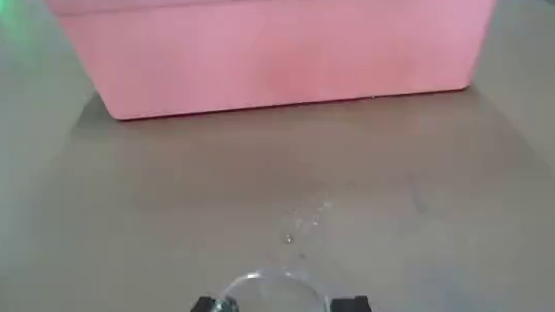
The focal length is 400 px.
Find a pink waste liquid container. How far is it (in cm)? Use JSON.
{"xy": [180, 25], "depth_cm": 27.2}
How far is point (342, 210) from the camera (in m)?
0.232
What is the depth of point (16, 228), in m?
0.236
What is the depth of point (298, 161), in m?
0.270
